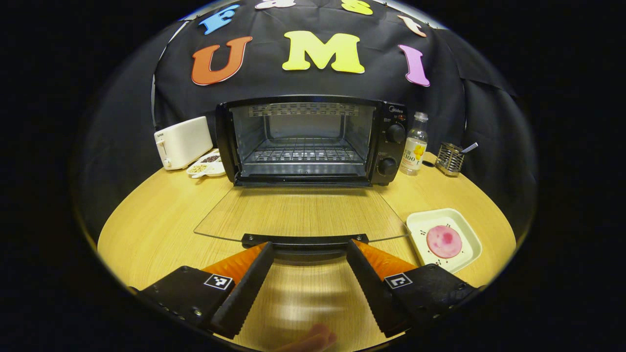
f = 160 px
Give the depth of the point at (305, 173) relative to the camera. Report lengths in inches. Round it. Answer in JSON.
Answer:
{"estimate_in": 11}
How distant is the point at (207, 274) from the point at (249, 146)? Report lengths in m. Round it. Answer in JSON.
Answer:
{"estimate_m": 0.29}
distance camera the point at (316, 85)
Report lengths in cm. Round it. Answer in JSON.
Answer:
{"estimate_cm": 50}
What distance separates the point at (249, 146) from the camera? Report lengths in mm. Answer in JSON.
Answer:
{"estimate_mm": 303}
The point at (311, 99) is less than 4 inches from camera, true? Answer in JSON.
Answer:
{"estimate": false}
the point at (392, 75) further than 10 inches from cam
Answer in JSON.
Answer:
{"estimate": true}
